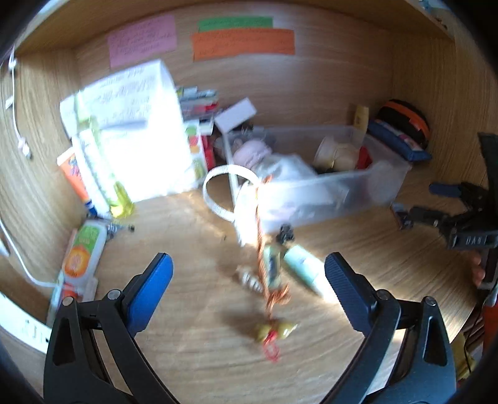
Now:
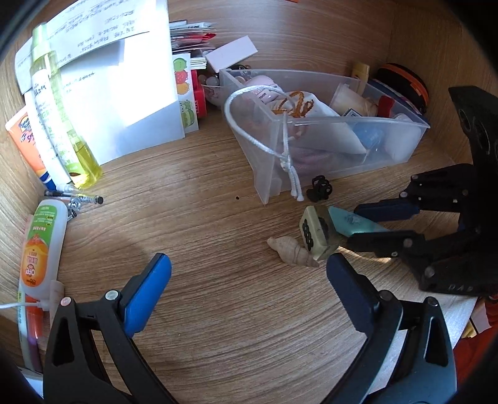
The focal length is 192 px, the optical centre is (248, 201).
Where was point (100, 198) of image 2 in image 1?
[132, 227]
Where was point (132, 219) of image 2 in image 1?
[153, 244]
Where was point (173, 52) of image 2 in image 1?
[186, 121]
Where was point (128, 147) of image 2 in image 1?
[155, 192]
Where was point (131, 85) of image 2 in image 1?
[156, 147]
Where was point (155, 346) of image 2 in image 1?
[151, 324]
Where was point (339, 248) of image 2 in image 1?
[292, 279]
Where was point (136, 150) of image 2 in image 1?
[162, 194]
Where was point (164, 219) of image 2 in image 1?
[174, 247]
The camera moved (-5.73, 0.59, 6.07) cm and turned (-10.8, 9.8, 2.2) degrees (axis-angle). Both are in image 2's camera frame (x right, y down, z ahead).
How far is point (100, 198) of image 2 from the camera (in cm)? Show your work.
In image 1: (132, 227)
Lens distortion: too large to triangulate
Estimated depth ≈ 15.6 cm
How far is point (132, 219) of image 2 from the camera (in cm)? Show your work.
In image 1: (153, 244)
Lens distortion: too large to triangulate
Estimated depth ≈ 14.8 cm
